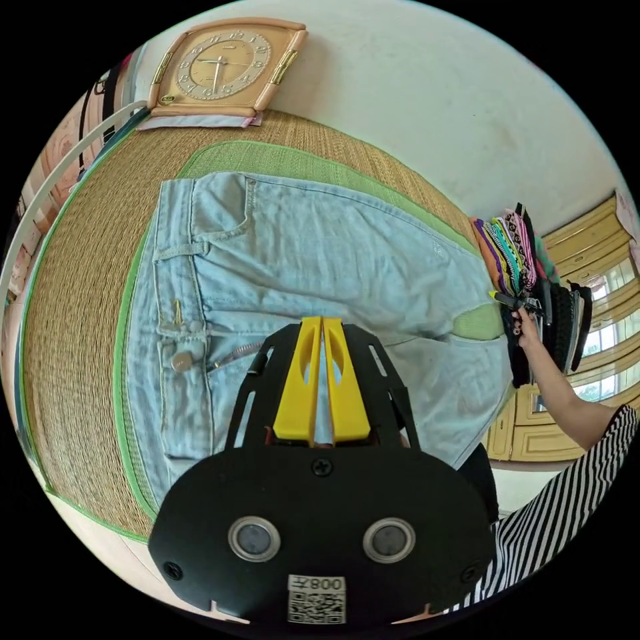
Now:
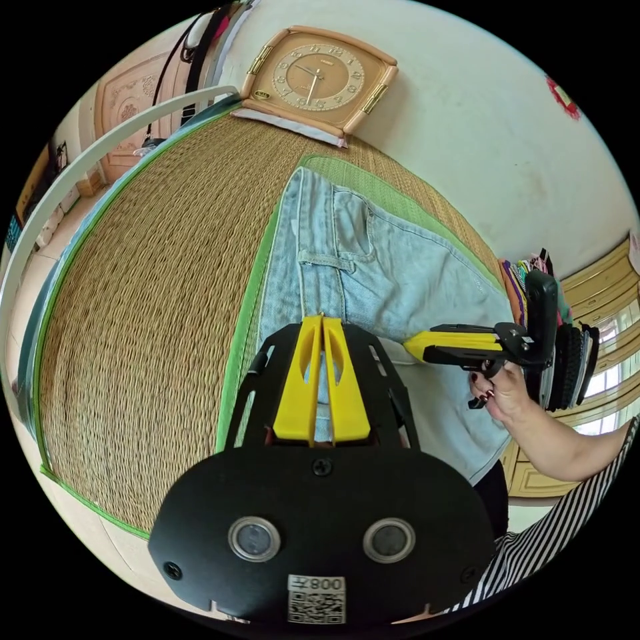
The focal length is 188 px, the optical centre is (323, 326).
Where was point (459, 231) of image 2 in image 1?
[412, 191]
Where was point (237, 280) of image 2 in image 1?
[113, 313]
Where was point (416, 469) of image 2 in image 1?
on the gripper
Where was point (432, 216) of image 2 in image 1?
[369, 178]
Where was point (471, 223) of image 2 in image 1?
[431, 182]
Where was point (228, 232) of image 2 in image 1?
[108, 267]
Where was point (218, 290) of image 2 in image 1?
[101, 327]
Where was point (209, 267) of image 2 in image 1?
[95, 307]
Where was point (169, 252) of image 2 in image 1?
[73, 301]
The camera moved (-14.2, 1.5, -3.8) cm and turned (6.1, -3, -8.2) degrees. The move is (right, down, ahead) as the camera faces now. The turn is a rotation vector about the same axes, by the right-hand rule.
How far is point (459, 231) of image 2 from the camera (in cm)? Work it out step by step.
Same point in image 1: (412, 191)
Lens distortion: too large to triangulate
Depth by eye ≈ 56.7 cm
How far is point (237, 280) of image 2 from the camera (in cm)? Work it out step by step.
Same point in image 1: (113, 313)
Lens distortion: too large to triangulate
Depth by eye ≈ 18.6 cm
